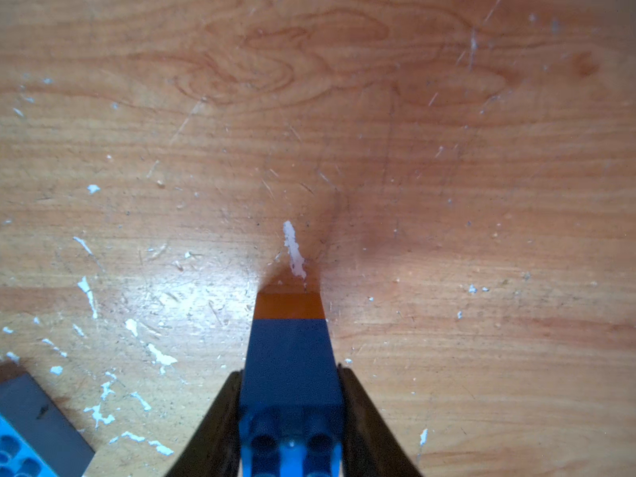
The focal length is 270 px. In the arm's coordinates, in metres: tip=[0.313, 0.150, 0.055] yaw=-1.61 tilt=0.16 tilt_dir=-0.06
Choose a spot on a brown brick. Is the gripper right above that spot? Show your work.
Brown brick: pixel (287, 305)
Going straight down, the gripper lands at: (292, 384)
Gap right in the picture ≈ -0.002 m
Gap up in the picture ≈ 0.010 m
Picture right, in the arm's axes = (cos(yaw), sin(yaw)) = (cos(-1.61), sin(-1.61)) = (-0.039, -0.999)
Picture up, in the arm's axes = (-sin(yaw), cos(yaw)) = (0.999, -0.039)
Move = gap right × picture right + gap up × picture up = -0.002 × (-0.039, -0.999) + 0.010 × (0.999, -0.039) = (0.010, 0.002) m
Target = tip + move = (0.313, 0.150) + (0.010, 0.002) = (0.323, 0.152) m
Distance to move = √(0.010² + 0.002²) = 0.010 m
Lined up (within 0.02 m)? 0.010 < 0.02, so yes
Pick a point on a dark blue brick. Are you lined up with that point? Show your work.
Dark blue brick: pixel (289, 355)
Going straight down, the gripper lands at: (292, 384)
Gap right in the picture ≈ -0.001 m
Gap up in the picture ≈ 0.009 m
Picture right, in the arm's axes = (cos(yaw), sin(yaw)) = (cos(-1.61), sin(-1.61)) = (-0.039, -0.999)
Picture up, in the arm's axes = (-sin(yaw), cos(yaw)) = (0.999, -0.039)
Move = gap right × picture right + gap up × picture up = -0.001 × (-0.039, -0.999) + 0.009 × (0.999, -0.039) = (0.009, 0.001) m
Target = tip + move = (0.313, 0.150) + (0.009, 0.001) = (0.322, 0.151) m
Distance to move = √(0.009² + 0.001²) = 0.009 m
Lined up (within 0.02 m)? 0.009 < 0.02, so yes
